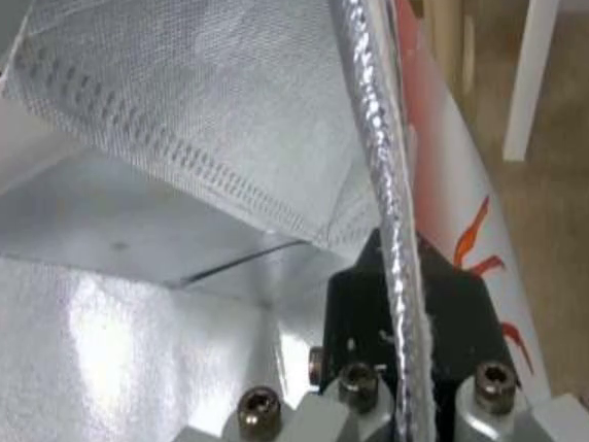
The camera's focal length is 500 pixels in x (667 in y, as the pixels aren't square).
<question>Does pixel (532, 62) lie beyond 20 inches of the camera? (Y/N)</question>
<answer>Y</answer>
<question>Which has more distance from the camera: pixel (539, 44) or pixel (569, 129)?</question>
<answer>Pixel (569, 129)</answer>
<question>Report the depth difference of pixel (518, 212) with respect to pixel (485, 394). Measure in inches.</question>
<answer>34.8 inches</answer>
<question>Identify whichever of pixel (582, 209) and pixel (106, 78) lies farther from the camera.</question>
<answer>Pixel (582, 209)</answer>
<question>Checking: how far is pixel (518, 212) from pixel (582, 209)? Measure in inches.</question>
<answer>4.9 inches</answer>
<question>Please determine how far apart pixel (106, 78) and pixel (485, 394) are. Measure in inches.</question>
<answer>4.8 inches</answer>
